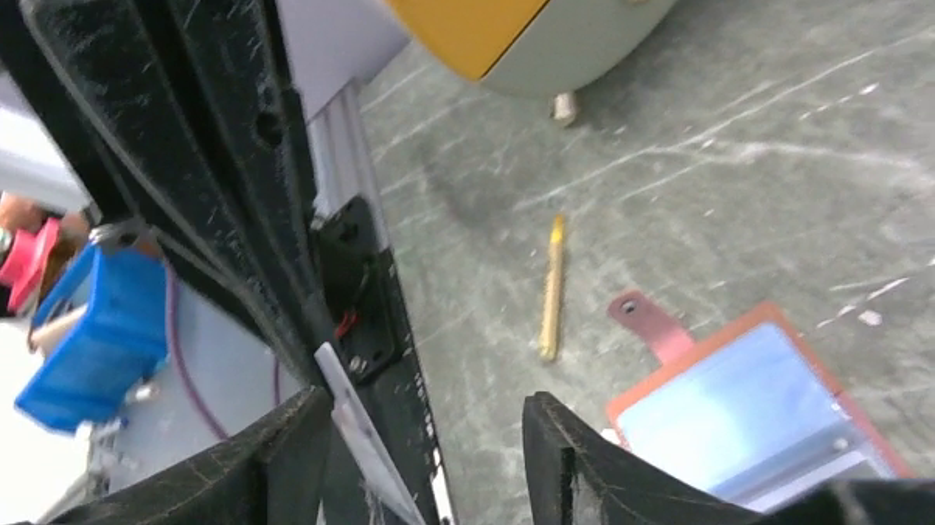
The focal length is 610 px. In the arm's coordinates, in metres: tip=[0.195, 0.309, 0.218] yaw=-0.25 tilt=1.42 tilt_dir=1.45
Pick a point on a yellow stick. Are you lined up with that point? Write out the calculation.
Yellow stick: pixel (556, 244)
Where the gripper would land if it went straight down: (723, 519)
Gap right in the picture ≈ -0.070 m
Gap up in the picture ≈ 0.186 m
Picture right, in the arm's axes = (cos(yaw), sin(yaw)) = (cos(-0.25), sin(-0.25)) = (0.969, -0.247)
Picture up, in the arm's axes = (-sin(yaw), cos(yaw)) = (0.247, 0.969)
Move = gap right * picture right + gap up * picture up = -0.070 * (0.969, -0.247) + 0.186 * (0.247, 0.969) = (-0.022, 0.198) m
New position = tip + move = (0.195, 0.309) + (-0.022, 0.198) = (0.173, 0.507) m
Length of the move = sqrt((-0.022)^2 + 0.198^2) = 0.199 m
Lined up (within 0.02 m)? 0.199 >= 0.02, so no
